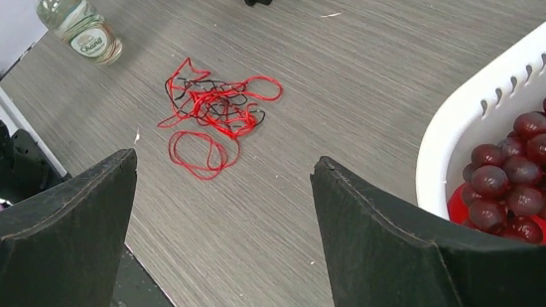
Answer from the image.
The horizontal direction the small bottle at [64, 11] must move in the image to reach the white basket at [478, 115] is right.
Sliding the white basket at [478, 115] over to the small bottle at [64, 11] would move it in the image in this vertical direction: up.
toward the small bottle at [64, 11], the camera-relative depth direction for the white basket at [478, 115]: farther
